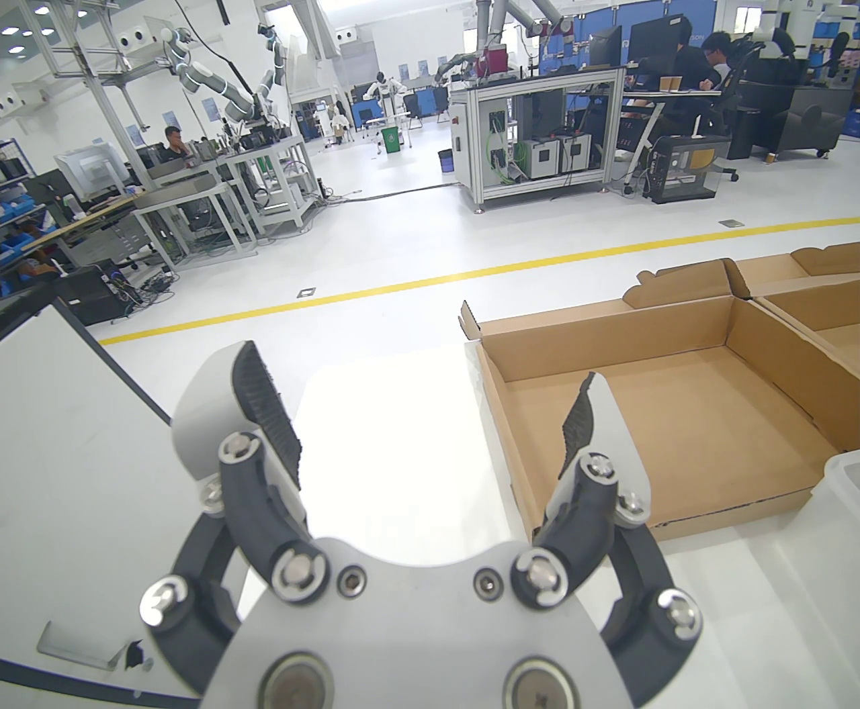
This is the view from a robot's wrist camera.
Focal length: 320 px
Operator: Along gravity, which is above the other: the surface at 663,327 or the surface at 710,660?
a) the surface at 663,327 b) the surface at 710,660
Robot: a
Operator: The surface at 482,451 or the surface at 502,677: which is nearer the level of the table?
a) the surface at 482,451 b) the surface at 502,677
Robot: a
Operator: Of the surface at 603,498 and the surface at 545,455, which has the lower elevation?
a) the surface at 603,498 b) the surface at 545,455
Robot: b
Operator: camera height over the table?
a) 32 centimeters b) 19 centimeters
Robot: a
